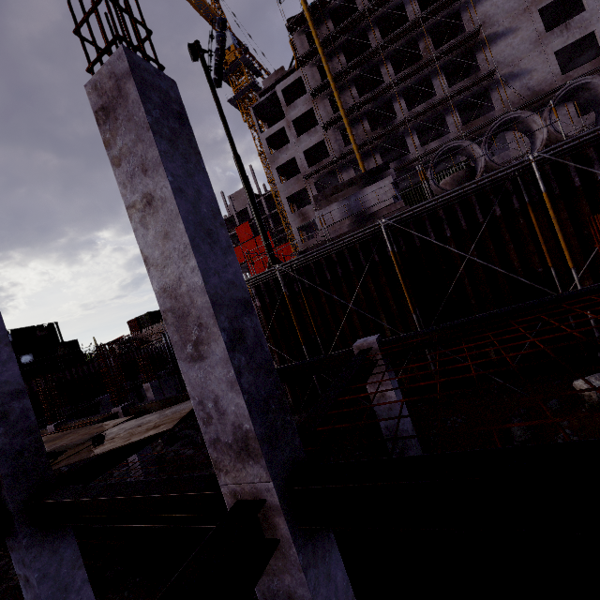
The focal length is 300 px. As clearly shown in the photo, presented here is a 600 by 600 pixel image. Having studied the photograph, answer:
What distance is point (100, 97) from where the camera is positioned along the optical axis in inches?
110

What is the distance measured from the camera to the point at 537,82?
2686cm

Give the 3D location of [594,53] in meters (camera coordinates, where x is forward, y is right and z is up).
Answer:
(30.05, 29.53, 24.65)

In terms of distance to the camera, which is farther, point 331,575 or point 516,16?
point 516,16

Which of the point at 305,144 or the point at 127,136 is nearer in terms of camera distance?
the point at 127,136

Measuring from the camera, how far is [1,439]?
4.77 meters

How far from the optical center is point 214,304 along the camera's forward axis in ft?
8.54

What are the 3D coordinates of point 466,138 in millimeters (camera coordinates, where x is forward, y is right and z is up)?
(29516, 16372, 15911)

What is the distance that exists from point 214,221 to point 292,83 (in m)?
42.6

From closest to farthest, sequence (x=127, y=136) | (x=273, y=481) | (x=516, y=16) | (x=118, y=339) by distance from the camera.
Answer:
(x=273, y=481) → (x=127, y=136) → (x=516, y=16) → (x=118, y=339)

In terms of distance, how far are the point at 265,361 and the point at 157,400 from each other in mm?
9376

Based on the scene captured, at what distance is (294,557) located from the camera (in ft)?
8.34

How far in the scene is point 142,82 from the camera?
2691 millimetres

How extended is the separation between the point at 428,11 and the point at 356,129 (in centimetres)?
1132

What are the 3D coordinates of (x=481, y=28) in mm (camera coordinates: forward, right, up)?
(26625, 16100, 24087)

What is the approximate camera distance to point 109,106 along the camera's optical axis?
278cm

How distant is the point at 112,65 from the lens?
8.86ft

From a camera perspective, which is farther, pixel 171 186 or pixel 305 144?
pixel 305 144

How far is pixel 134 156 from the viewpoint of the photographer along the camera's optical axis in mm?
2723

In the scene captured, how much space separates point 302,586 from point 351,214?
45.8 ft

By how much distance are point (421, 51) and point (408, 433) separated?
37.7m

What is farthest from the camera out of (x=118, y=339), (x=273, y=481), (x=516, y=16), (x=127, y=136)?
(x=118, y=339)

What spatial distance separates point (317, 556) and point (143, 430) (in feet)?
17.5
